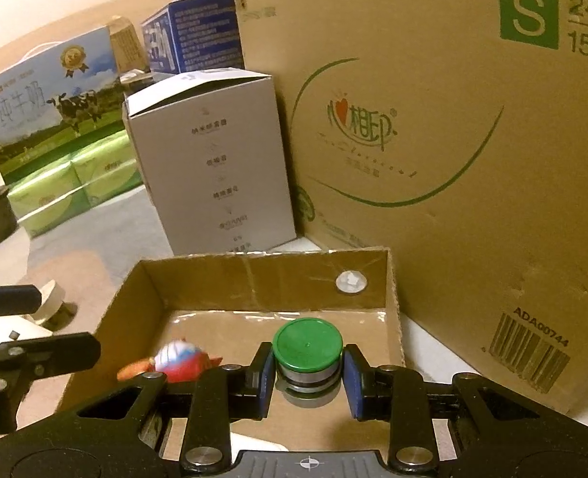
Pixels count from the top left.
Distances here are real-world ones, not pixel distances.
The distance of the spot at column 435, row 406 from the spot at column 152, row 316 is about 27.0 cm.
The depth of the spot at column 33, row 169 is 50.9 cm.
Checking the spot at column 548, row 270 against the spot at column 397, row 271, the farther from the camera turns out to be the spot at column 397, row 271.
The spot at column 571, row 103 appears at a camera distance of 10.8 cm.
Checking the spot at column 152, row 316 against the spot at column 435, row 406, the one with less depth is the spot at column 435, row 406.
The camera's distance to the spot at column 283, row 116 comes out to 32.4 cm.
